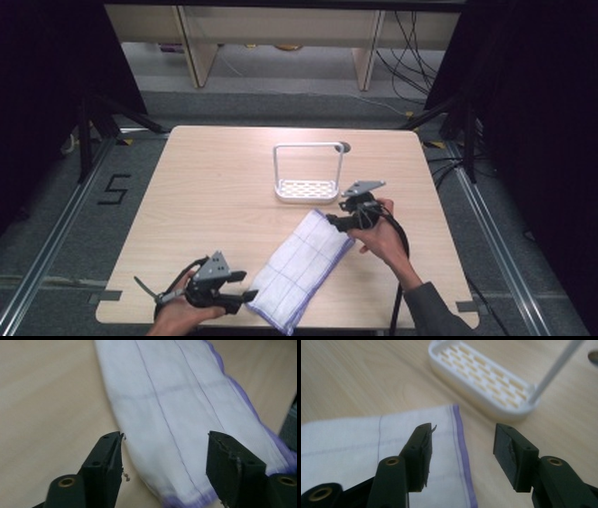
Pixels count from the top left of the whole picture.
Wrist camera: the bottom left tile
I need to know: is the spot at pixel (21, 378) nearer the camera than the spot at pixel (90, 355) is? Write 1 for yes and 0 for no.
1
I need to know: is the cloth @ (184, 414) nearer the camera than the spot at pixel (19, 456) is? Write 1 for yes and 0 for no.
0
I need to know: is the spot at pixel (18, 358) nearer the camera than the spot at pixel (9, 423) is? Write 1 for yes and 0 for no.
0
